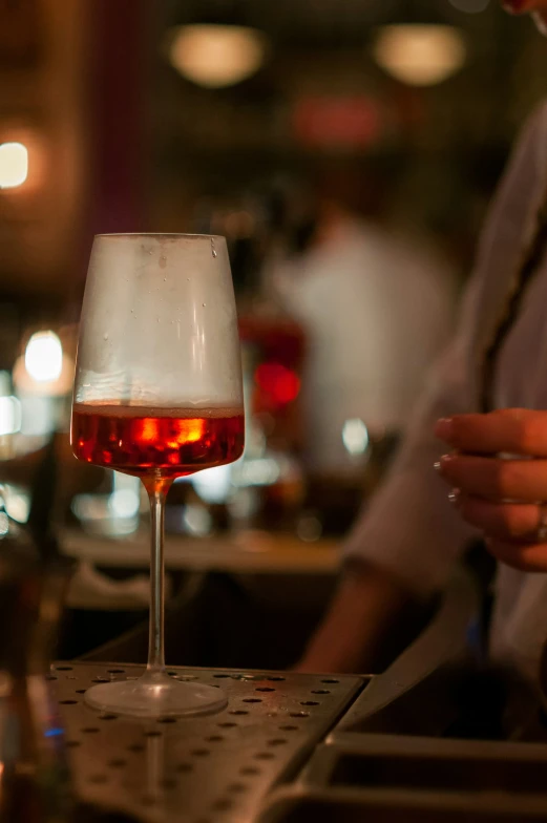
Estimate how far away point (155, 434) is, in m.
1.106
